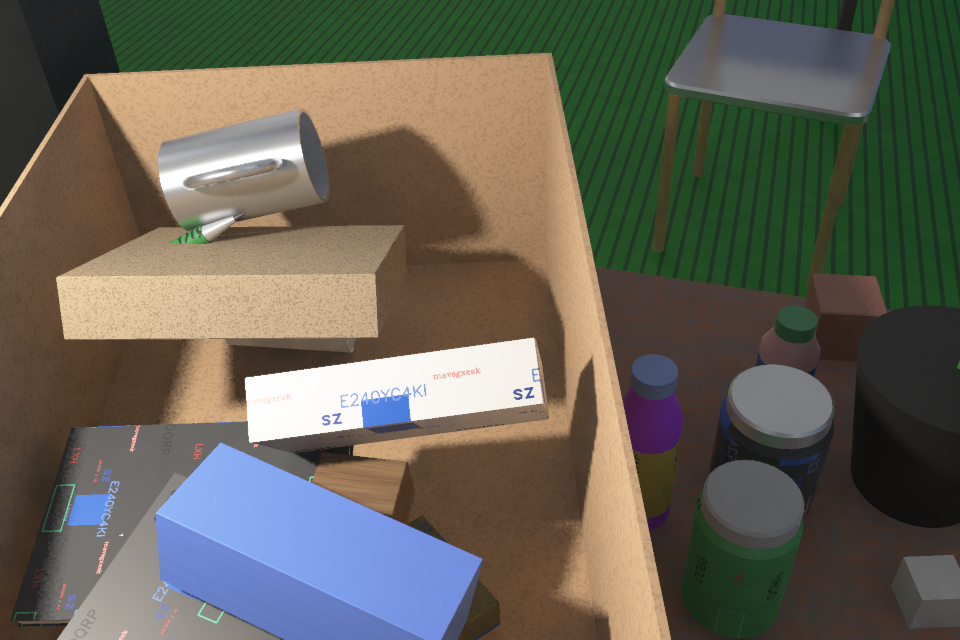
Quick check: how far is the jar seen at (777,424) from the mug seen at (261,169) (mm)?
398 mm

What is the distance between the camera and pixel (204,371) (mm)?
843 mm

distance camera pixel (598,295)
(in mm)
562 mm

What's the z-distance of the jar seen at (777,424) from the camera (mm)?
637 mm

